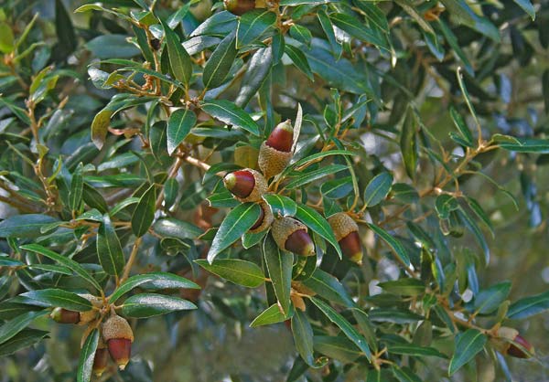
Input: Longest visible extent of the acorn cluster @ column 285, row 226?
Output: 62 mm
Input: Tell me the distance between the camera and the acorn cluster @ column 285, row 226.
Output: 549 mm
